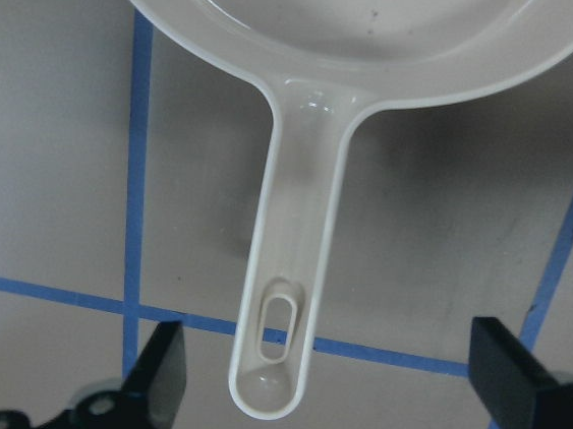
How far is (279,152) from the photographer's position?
0.614 ft

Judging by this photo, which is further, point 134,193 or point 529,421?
point 134,193

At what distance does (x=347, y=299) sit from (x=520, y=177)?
0.12 meters

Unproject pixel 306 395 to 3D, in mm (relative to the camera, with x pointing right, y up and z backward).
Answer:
(13, -117, -308)

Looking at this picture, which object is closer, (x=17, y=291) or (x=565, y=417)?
(x=565, y=417)

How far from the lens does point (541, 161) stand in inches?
9.52

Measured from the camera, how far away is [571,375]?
0.932 ft

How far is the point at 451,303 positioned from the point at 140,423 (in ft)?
0.73

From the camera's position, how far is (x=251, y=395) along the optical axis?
190mm

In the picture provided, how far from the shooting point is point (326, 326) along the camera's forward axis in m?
0.29

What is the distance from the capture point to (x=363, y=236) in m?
0.27

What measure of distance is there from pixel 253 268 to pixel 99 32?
15.0 centimetres

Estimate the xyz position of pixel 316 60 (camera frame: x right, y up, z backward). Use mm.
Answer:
(14, 75, -230)

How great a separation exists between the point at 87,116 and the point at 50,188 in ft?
0.16

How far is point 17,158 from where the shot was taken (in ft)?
0.88

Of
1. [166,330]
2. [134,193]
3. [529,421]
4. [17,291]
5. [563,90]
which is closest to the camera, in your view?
[529,421]

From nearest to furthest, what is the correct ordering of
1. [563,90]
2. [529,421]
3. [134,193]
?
1. [529,421]
2. [563,90]
3. [134,193]

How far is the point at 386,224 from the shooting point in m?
0.26

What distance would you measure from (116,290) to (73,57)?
0.14 meters

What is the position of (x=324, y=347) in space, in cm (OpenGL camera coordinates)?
(2.3, -8.2, -29.4)

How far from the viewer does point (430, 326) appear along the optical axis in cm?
28.2

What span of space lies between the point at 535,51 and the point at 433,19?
0.05 m

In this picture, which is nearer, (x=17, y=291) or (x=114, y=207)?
(x=114, y=207)
